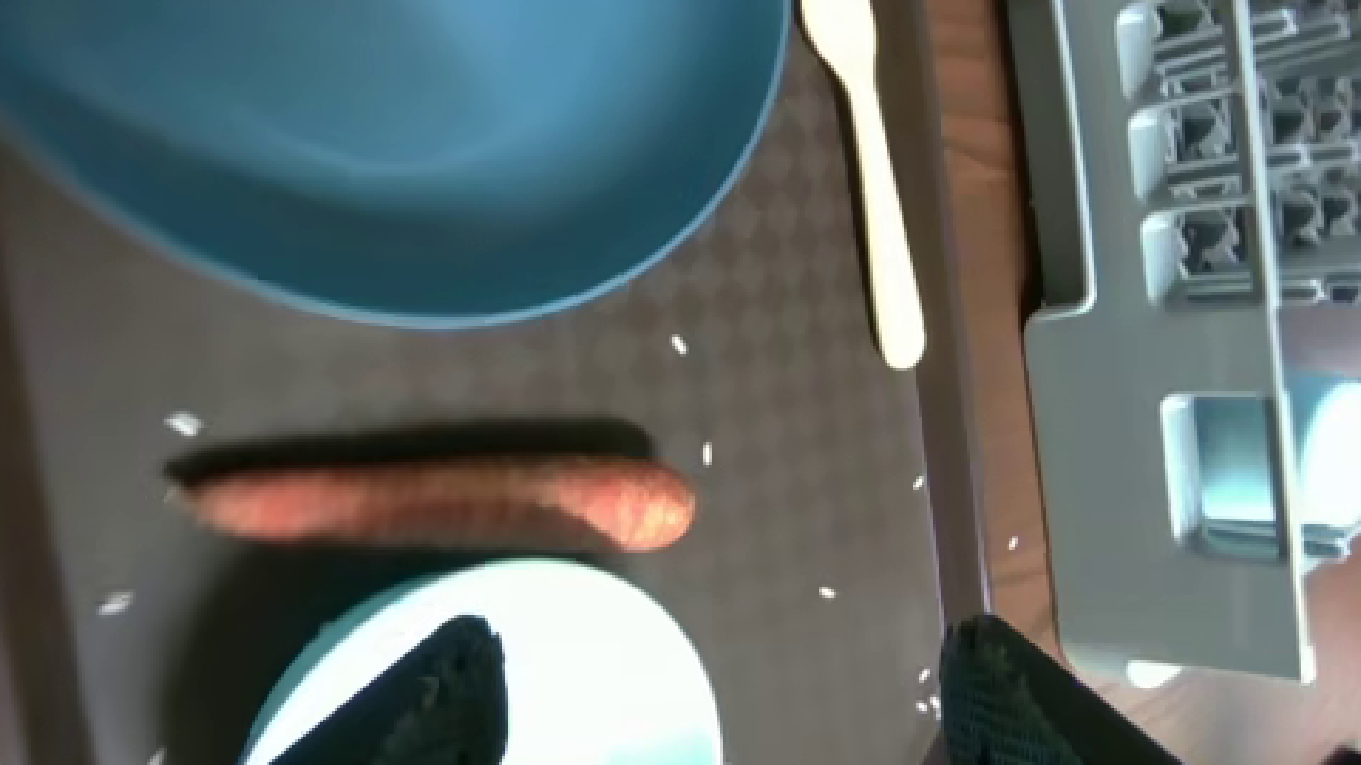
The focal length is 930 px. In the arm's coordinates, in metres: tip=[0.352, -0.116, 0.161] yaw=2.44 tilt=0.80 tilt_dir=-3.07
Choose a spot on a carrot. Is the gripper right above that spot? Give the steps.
Carrot: pixel (562, 505)
Where the gripper would land: (325, 512)
Offset right in the picture: about 0.057 m
Offset up in the picture: about -0.001 m
Picture right, in the arm's axes = (cos(yaw), sin(yaw)) = (cos(2.44), sin(2.44)) = (-0.764, 0.645)
Picture up, in the arm's axes = (-sin(yaw), cos(yaw)) = (-0.645, -0.764)
Move = offset right * picture right + offset up * picture up = 0.057 * (-0.764, 0.645) + (-0.001) * (-0.645, -0.764) = (-0.043, 0.038) m
Goal = tip + move = (0.352, -0.116) + (-0.043, 0.038) = (0.309, -0.078) m
Length of the move = sqrt((-0.043)^2 + 0.038^2) = 0.057 m
Lined up (within 0.02 m)? 0.057 >= 0.02, so no
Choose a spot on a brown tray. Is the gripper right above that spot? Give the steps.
Brown tray: pixel (83, 338)
Where the gripper would land: (325, 512)
Offset right in the picture: about -0.051 m
Offset up in the picture: about 0.040 m
Picture right, in the arm's axes = (cos(yaw), sin(yaw)) = (cos(2.44), sin(2.44)) = (-0.764, 0.645)
Picture up, in the arm's axes = (-sin(yaw), cos(yaw)) = (-0.645, -0.764)
Move = offset right * picture right + offset up * picture up = -0.051 * (-0.764, 0.645) + 0.040 * (-0.645, -0.764) = (0.013, -0.063) m
Goal = tip + move = (0.352, -0.116) + (0.013, -0.063) = (0.365, -0.179) m
Length of the move = sqrt(0.013^2 + (-0.063)^2) = 0.064 m
Lined up (within 0.02 m)? 0.064 >= 0.02, so no
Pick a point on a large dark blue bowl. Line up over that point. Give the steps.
Large dark blue bowl: pixel (381, 52)
Where the gripper would land: (325, 512)
Offset right in the picture: about 0.010 m
Offset up in the picture: about 0.117 m
Picture right, in the arm's axes = (cos(yaw), sin(yaw)) = (cos(2.44), sin(2.44)) = (-0.764, 0.645)
Picture up, in the arm's axes = (-sin(yaw), cos(yaw)) = (-0.645, -0.764)
Move = offset right * picture right + offset up * picture up = 0.010 * (-0.764, 0.645) + 0.117 * (-0.645, -0.764) = (-0.083, -0.083) m
Goal = tip + move = (0.352, -0.116) + (-0.083, -0.083) = (0.269, -0.199) m
Length of the move = sqrt((-0.083)^2 + (-0.083)^2) = 0.117 m
Lined up already (within 0.02 m)? 0.117 >= 0.02, so no
